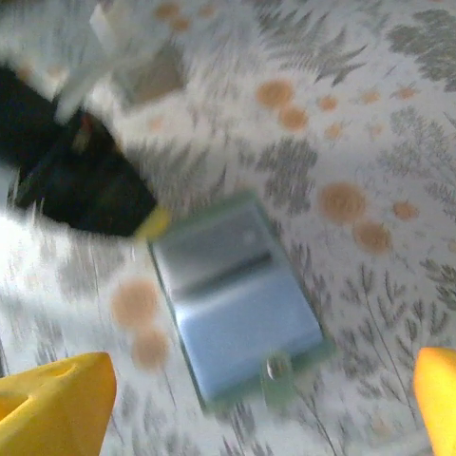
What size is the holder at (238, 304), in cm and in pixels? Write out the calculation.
Actual size: about 16.8 cm
Edges: (189, 218), (281, 403)
Size in pixels = sqrt((281 - 189)^2 + (403 - 218)^2) = 207 px
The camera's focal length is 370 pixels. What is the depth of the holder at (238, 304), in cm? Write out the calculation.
Distance from the camera = focal length * actual size / size in pixels = 370 * 16.8 / 207 = 30.0 cm
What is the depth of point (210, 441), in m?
0.255
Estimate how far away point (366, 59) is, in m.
0.400
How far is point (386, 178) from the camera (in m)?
0.331
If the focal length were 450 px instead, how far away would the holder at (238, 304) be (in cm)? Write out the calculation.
Distance from the camera = focal length * actual size / size in pixels = 450 * 16.8 / 207 = 36.5 cm
